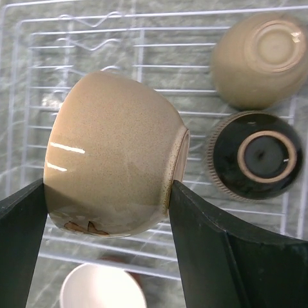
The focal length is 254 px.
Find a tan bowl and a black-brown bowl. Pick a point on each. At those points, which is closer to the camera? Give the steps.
Tan bowl: at (115, 167), depth ≈ 12.6 cm
Black-brown bowl: at (254, 155), depth ≈ 25.8 cm
Comparison: 12.6 < 25.8
Closer: tan bowl
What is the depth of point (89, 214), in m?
0.132
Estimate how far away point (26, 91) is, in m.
0.411
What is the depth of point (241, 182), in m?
0.273
